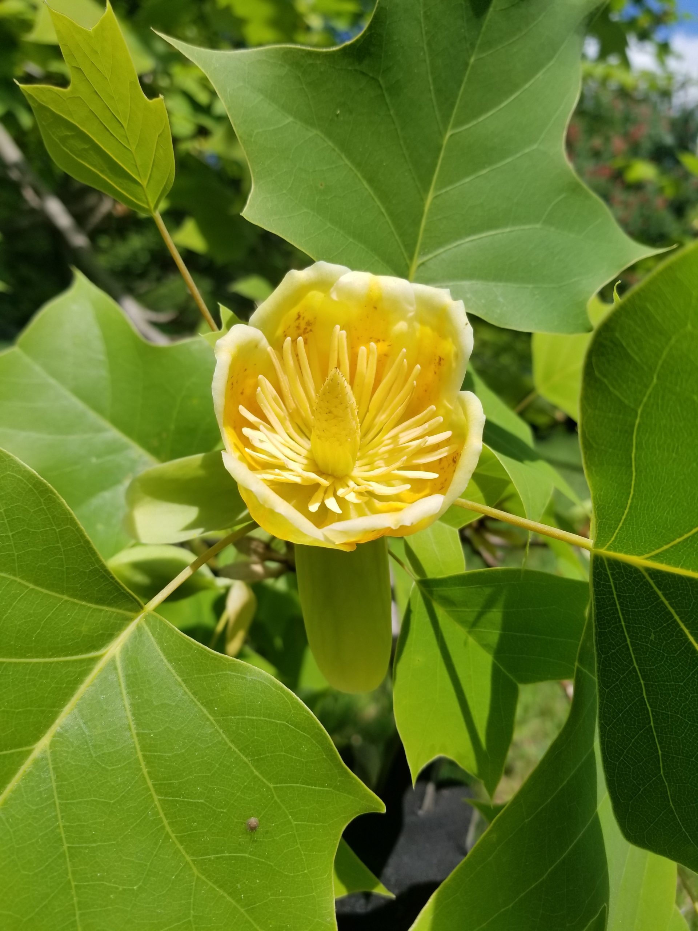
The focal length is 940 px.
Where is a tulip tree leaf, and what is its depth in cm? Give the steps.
Pixel: (479, 660)
Edges: (409, 762), (542, 572)
Apparent span = sqrt((542 - 409)^2 + (762 - 572)^2) = 232 px
True span: about 5.0 cm
Distance from the camera = focal length * true span / apparent span = 940 * 5.0 / 232 = 20.3 cm
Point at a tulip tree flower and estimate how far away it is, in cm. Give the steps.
Pixel: (347, 440)
Edges: (347, 269), (347, 690)
Apparent span = 690 - 269 = 421 px
True span: about 8.7 cm
Distance from the camera = focal length * true span / apparent span = 940 * 8.7 / 421 = 19.4 cm
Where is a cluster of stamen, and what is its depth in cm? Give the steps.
Pixel: (341, 424)
Edges: (241, 406), (448, 454)
Apparent span = sqrt((448 - 241)^2 + (454 - 406)^2) = 212 px
True span: about 4.4 cm
Distance from the camera = focal length * true span / apparent span = 940 * 4.4 / 212 = 19.5 cm
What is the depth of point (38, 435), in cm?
24.9
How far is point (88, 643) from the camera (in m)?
0.181
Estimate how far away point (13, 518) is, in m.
0.177
